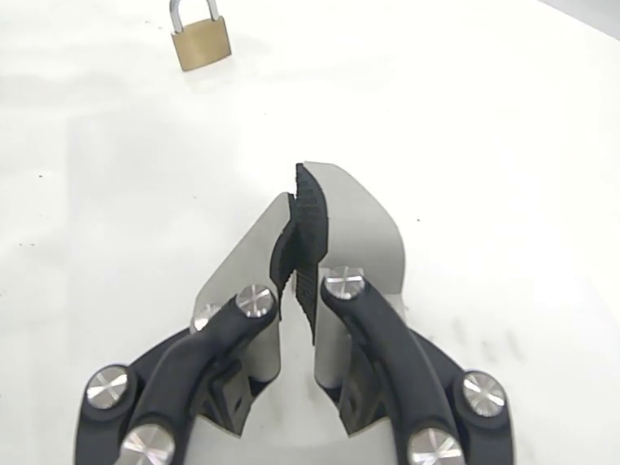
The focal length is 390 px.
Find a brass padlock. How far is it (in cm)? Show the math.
Pixel: (203, 44)
Endpoints: (173, 31), (220, 16)
Apparent size = sqrt((220 - 173)^2 + (31 - 16)^2) = 49 px
Actual size ≈ 4.0 cm
Depth = focal length * actual size / apparent size = 390 * 4.0 / 49 = 31.8 cm
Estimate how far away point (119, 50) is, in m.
0.368
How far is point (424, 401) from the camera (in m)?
0.058
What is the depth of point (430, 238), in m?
0.192
